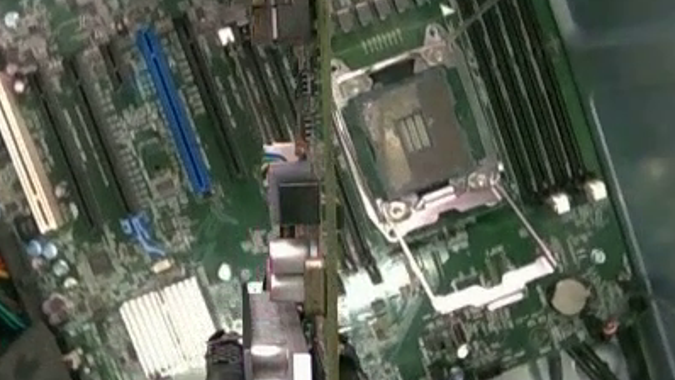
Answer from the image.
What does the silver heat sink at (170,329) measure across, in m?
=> 0.044 metres
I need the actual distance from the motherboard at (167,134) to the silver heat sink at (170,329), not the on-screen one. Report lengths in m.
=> 0.104 metres
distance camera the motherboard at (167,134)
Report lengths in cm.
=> 35.5 centimetres
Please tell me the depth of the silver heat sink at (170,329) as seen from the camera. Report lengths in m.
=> 0.358 metres
